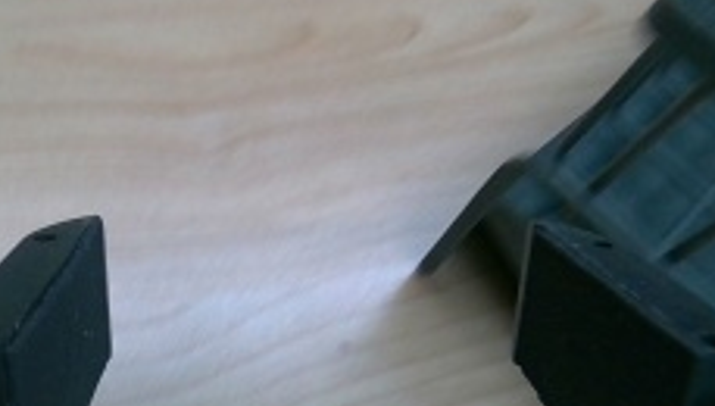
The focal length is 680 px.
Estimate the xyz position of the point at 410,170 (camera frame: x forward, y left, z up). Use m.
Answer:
(0.223, -0.016, 0.010)

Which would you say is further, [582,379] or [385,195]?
[385,195]

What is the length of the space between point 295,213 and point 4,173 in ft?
0.274

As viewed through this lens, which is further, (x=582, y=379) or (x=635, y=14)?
(x=635, y=14)

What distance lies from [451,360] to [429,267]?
27 mm

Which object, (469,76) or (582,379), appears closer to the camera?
(582,379)

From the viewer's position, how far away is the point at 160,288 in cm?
17.4

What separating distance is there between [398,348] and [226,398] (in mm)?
50

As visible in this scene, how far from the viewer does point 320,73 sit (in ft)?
0.766

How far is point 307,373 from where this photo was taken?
0.175 metres

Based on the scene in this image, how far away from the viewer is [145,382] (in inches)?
6.30

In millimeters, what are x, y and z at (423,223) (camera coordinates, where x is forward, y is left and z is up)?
(213, -19, -6)

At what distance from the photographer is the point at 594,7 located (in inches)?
11.85

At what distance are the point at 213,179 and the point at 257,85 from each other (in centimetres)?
4.1

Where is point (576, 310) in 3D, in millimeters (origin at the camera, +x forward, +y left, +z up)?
(87, -26, -13)

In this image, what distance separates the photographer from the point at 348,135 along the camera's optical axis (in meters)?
0.223

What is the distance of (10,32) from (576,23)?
0.706 ft

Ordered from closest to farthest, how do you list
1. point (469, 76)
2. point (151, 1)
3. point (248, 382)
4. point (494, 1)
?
point (248, 382) < point (151, 1) < point (469, 76) < point (494, 1)

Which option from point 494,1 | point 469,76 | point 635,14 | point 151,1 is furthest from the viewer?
point 635,14

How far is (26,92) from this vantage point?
192 mm

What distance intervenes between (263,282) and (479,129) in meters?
0.099

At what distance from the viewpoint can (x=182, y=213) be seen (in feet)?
0.617

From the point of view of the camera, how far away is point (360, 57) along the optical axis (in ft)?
0.798
